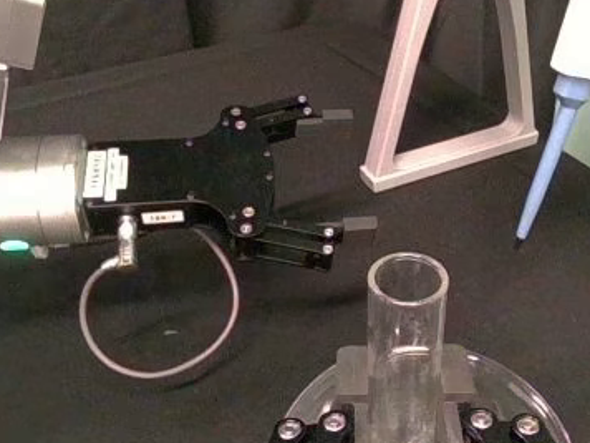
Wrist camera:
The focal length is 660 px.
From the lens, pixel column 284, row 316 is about 42 cm away.
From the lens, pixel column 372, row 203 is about 51 cm away.
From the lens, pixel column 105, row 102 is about 68 cm away.
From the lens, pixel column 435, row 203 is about 51 cm away.
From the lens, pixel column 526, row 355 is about 38 cm away.
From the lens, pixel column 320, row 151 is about 58 cm away.
